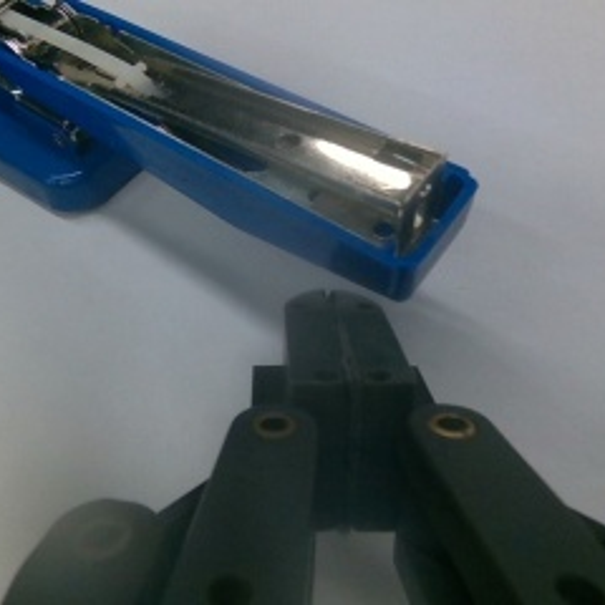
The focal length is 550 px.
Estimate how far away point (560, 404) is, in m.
0.11
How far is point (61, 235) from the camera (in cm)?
13.7
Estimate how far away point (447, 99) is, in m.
0.15
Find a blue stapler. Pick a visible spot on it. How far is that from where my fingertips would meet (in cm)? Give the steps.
Where the fingertips would meet: pixel (322, 333), depth ≈ 11.2 cm
Blue stapler: pixel (74, 102), depth ≈ 11.7 cm
Forward = object depth − fingertip depth = 11.7 − 11.2 = 0.5 cm
Right of the fingertips ≈ -5.3 cm
Down from the fingertips ≈ -4.9 cm
Straight-line distance = √(forward² + right² + down²) = √(0.5² + (-5.3)² + (-4.9)²) = 7.2 cm
